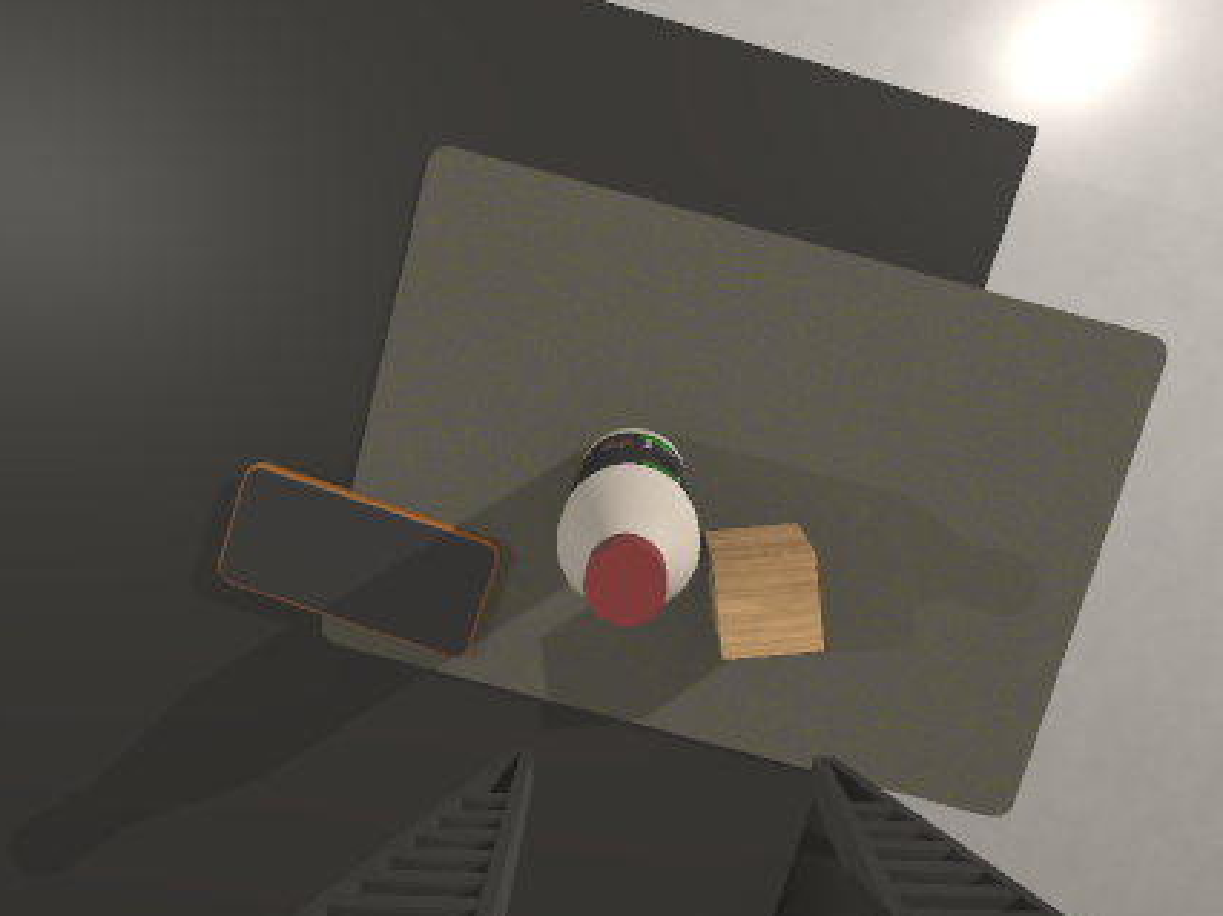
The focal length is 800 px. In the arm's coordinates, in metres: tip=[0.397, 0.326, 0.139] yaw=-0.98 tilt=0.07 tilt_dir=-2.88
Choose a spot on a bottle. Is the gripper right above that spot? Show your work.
Bottle: at (627, 521)
Spot straight below the gripper: (656, 498)
Error right in the image ≈ -0.012 m
Error up in the image ≈ -0.005 m
Image right, in the arm's axes = (cos(yaw), sin(yaw)) = (cos(-0.98), sin(-0.98)) = (0.557, -0.830)
Image up, in the arm's axes = (-sin(yaw), cos(yaw)) = (0.830, 0.557)
Move = error right * image right + error up * image up = -0.012 * (0.557, -0.830) + (-0.005) * (0.830, 0.557) = (-0.011, 0.007) m
Goal = tip + move = (0.397, 0.326) + (-0.011, 0.007) = (0.386, 0.333) m
Distance to move = sqrt((-0.011)^2 + 0.007^2) = 0.013 m
Lined up (within 0.02 m)? 0.013 < 0.02, so yes
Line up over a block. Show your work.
Block: at (765, 590)
Spot straight below the gripper: (656, 498)
Error right in the image ≈ 0.056 m
Error up in the image ≈ -0.062 m
Image right, in the arm's axes = (cos(yaw), sin(yaw)) = (cos(-0.98), sin(-0.98)) = (0.557, -0.830)
Image up, in the arm's axes = (-sin(yaw), cos(yaw)) = (0.830, 0.557)
Move = error right * image right + error up * image up = 0.056 * (0.557, -0.830) + (-0.062) * (0.830, 0.557) = (-0.020, -0.081) m
Goal = tip + move = (0.397, 0.326) + (-0.020, -0.081) = (0.377, 0.245) m
Distance to move = sqrt((-0.020)^2 + (-0.081)^2) = 0.083 m
Lined up to begin with (within 0.02 m)? 0.083 >= 0.02, so no
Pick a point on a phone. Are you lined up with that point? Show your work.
Phone: at (360, 561)
Spot straight below the gripper: (656, 498)
Error right in the image ≈ -0.160 m
Error up in the image ≈ -0.070 m
Image right, in the arm's axes = (cos(yaw), sin(yaw)) = (cos(-0.98), sin(-0.98)) = (0.557, -0.830)
Image up, in the arm's axes = (-sin(yaw), cos(yaw)) = (0.830, 0.557)
Move = error right * image right + error up * image up = -0.160 * (0.557, -0.830) + (-0.070) * (0.830, 0.557) = (-0.147, 0.094) m
Goal = tip + move = (0.397, 0.326) + (-0.147, 0.094) = (0.250, 0.420) m
Distance to move = sqrt((-0.147)^2 + 0.094^2) = 0.174 m
Lined up (within 0.02 m)? 0.174 >= 0.02, so no
